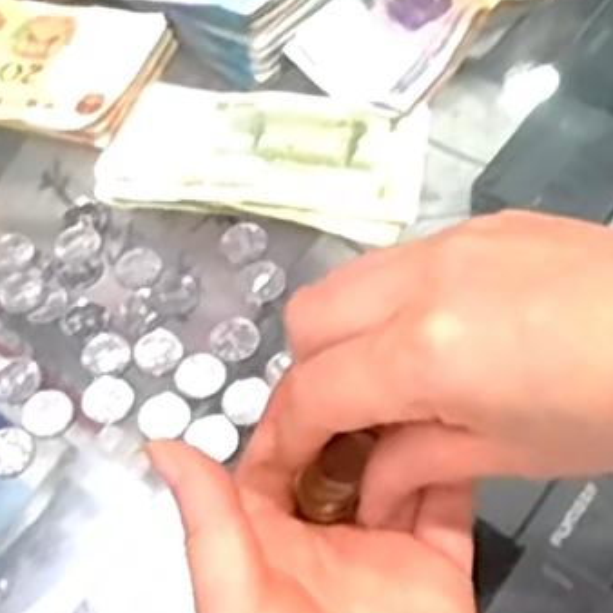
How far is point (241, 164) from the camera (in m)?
0.458
